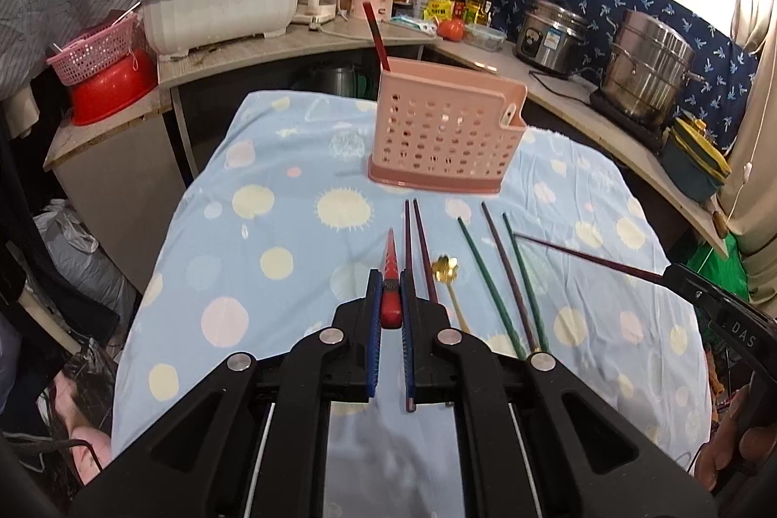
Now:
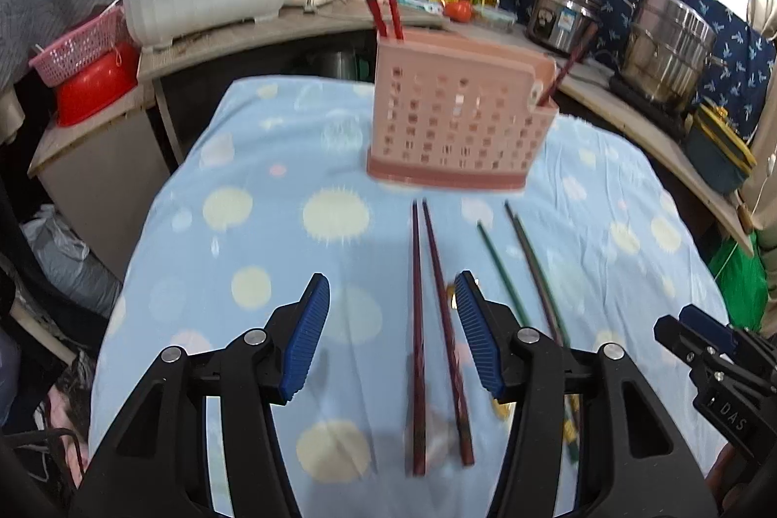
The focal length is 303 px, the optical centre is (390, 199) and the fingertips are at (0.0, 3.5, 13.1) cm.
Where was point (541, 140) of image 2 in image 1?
[513, 152]
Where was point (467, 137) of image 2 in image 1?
[450, 149]
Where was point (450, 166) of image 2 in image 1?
[436, 172]
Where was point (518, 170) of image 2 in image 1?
[493, 176]
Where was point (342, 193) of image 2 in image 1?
[349, 192]
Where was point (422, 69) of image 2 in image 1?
[415, 95]
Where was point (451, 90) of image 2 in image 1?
[438, 111]
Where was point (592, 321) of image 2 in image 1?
[555, 299]
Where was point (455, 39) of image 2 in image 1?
[443, 67]
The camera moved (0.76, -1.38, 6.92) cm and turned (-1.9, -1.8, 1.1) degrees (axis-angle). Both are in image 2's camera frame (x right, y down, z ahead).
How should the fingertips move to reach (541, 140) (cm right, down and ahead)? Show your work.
In image 1: (513, 152)
Lens distortion: too large to triangulate
Depth ≈ 28.8 cm
Right of the camera ≈ 15.9 cm
Down from the camera ≈ -6.2 cm
Offset = (right, down, depth) - fingertips = (15.9, -6.2, 28.8) - (0.0, 3.5, 13.1) = (15.9, -9.7, 15.7) cm
Between the fingers? no
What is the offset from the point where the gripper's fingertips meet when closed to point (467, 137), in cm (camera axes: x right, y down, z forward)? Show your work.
In image 1: (450, 149)
Lens distortion: small
Without the rotation = (450, 149) rotated by (1.9, 1.8, -1.1) degrees = (459, 137)
Shift in x = 459 - 467 = -8 px, too small to triangulate
Depth ≈ 28.2 cm
Right of the camera ≈ 7.4 cm
Down from the camera ≈ -6.0 cm
Offset = (right, down, depth) - fingertips = (7.4, -6.0, 28.2) - (0.0, 3.5, 13.1) = (7.4, -9.5, 15.1) cm
Between the fingers? no
